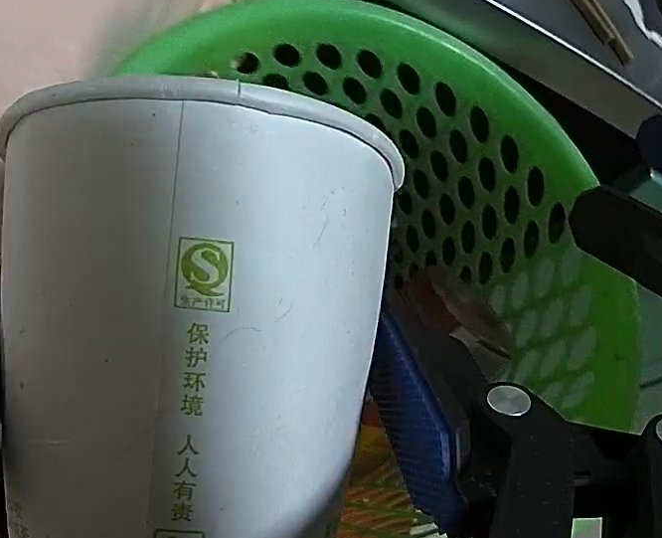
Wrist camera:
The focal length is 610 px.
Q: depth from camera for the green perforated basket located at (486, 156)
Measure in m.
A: Around 0.331 metres.
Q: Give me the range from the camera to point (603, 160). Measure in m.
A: Around 0.383 metres.
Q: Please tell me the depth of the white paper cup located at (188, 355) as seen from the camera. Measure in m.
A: Around 0.078 metres.
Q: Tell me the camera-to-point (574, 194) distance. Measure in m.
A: Around 0.307 metres.
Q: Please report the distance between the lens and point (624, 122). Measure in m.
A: Around 0.332 metres.
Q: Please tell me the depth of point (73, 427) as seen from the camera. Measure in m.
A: Around 0.077 metres.
